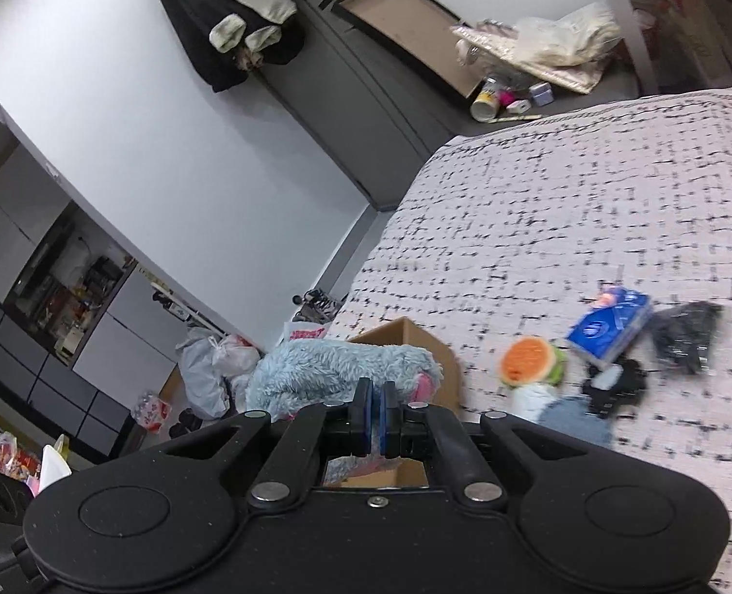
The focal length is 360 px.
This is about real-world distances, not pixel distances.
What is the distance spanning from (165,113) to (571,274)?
1476mm

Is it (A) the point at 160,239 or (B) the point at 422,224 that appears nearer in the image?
(B) the point at 422,224

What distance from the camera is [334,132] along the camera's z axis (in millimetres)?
1532

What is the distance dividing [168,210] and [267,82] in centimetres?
74.5

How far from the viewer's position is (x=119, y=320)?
2.033m

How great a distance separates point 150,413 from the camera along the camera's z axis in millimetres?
1987

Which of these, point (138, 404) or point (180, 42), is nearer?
point (180, 42)

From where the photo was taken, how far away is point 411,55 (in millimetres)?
702

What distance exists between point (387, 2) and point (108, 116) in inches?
42.08

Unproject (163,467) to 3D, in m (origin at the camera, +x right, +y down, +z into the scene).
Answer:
(-0.040, 0.033, 0.057)

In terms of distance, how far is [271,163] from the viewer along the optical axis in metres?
1.478

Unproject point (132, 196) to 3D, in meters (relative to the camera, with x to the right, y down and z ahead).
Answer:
(-0.865, -0.371, 1.105)

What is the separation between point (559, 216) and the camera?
39.3 cm

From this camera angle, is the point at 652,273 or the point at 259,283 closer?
the point at 652,273

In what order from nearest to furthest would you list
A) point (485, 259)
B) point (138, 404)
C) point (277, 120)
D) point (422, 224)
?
1. point (485, 259)
2. point (422, 224)
3. point (277, 120)
4. point (138, 404)

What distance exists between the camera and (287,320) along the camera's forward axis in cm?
154.5

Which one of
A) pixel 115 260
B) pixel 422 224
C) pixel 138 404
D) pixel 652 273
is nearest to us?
pixel 652 273

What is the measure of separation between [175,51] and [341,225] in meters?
1.156

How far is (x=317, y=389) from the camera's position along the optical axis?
0.152 metres

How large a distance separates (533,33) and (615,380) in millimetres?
785

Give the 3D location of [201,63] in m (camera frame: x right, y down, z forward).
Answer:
(-0.647, -0.905, 1.087)

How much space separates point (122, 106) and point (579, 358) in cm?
156.7

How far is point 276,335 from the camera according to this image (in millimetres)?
1514
